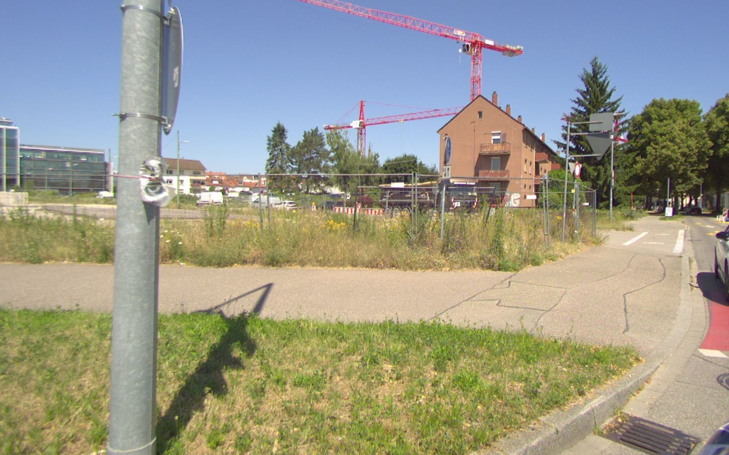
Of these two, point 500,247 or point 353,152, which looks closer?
point 500,247

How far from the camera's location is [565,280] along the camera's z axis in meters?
8.34

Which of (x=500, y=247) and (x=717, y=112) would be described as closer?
(x=500, y=247)

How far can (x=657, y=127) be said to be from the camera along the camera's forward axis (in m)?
64.5

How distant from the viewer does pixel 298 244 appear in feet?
31.5

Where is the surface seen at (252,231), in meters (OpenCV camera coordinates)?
(-2.54, 0.09, 10.20)

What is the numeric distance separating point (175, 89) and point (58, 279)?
7.39m

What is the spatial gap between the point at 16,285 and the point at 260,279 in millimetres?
3796

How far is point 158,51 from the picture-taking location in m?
2.10

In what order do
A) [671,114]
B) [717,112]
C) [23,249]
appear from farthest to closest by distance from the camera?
[671,114]
[717,112]
[23,249]

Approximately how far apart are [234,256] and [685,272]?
953 centimetres

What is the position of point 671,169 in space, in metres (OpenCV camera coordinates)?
(41.01, -7.50, 57.91)

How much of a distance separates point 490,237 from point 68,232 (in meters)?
9.88

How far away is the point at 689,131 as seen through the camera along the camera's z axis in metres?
58.9

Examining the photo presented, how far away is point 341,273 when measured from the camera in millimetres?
8491

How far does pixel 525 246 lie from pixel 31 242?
1108 centimetres

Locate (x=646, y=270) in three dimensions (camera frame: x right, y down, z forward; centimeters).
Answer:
(605, 88, 938)

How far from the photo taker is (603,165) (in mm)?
48085

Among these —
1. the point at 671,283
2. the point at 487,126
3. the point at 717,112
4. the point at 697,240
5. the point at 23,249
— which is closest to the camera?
the point at 671,283

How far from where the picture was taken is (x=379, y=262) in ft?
30.3

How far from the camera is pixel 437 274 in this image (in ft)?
28.1

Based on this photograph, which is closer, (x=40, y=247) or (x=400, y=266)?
(x=400, y=266)

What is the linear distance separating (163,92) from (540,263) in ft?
29.8
